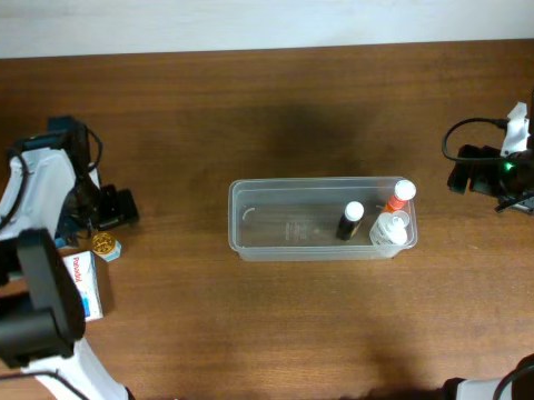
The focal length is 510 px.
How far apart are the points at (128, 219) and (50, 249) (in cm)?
34.1
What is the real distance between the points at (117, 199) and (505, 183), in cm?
57.8
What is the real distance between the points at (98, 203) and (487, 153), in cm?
57.2
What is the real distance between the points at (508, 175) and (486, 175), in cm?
3.9
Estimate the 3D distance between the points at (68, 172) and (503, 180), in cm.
55.9
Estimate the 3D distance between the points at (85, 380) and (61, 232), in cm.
29.3
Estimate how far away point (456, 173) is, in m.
0.705
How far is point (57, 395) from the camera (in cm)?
57.7
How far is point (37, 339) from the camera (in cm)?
49.3
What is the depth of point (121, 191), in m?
0.863
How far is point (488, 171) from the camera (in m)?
0.685
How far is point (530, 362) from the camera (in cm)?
47.5
